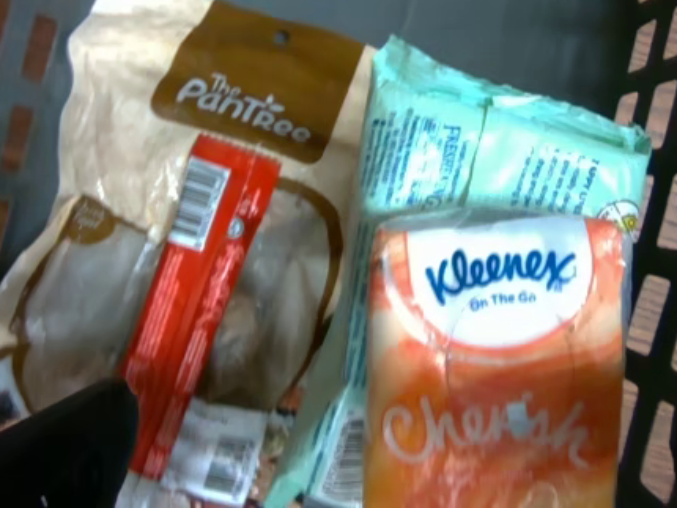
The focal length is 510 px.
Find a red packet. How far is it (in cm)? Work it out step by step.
Pixel: (232, 176)
Opposite edges: (133, 469), (240, 148)
Apparent size = sqrt((240 - 133)^2 + (469 - 148)^2) = 338 px
Physical size: about 12.4 cm
Depth = focal length * physical size / apparent size = 510 * 12.4 / 338 = 18.7 cm
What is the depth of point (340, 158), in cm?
20.6
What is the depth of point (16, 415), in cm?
19.6
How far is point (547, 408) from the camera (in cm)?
10.2
